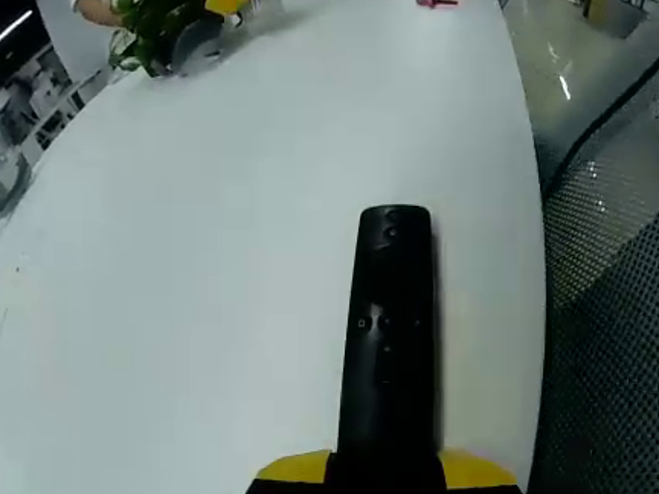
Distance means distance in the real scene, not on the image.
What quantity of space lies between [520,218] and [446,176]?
56 millimetres

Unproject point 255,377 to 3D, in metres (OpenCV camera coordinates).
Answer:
(-0.039, 0.063, 0.150)

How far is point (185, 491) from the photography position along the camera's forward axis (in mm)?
121

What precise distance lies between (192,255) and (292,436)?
0.134 meters

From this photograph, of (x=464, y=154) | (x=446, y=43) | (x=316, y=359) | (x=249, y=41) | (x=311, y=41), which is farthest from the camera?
(x=249, y=41)

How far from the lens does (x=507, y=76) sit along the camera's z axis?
10.55 inches

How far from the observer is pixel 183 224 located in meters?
0.227

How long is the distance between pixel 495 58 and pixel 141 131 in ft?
1.482

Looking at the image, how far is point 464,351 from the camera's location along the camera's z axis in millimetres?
133

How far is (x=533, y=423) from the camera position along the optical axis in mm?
105

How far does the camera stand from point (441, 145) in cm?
21.6

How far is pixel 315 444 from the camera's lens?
125 millimetres

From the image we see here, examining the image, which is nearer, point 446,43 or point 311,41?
point 446,43

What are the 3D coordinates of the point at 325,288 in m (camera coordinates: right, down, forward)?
(-0.002, 0.022, 0.169)

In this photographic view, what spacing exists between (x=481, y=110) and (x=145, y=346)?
1.008 feet

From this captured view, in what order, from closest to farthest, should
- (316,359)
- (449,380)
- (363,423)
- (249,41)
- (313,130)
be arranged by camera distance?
(363,423), (449,380), (316,359), (313,130), (249,41)

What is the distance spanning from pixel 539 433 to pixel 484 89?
0.288 m

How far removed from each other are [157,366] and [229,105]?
0.276m

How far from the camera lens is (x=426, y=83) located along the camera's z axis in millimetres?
275

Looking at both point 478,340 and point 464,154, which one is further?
point 464,154

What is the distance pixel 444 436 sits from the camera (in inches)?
4.48

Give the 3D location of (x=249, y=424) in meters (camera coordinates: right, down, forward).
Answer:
(-0.042, 0.083, 0.136)

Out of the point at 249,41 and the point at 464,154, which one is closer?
the point at 464,154
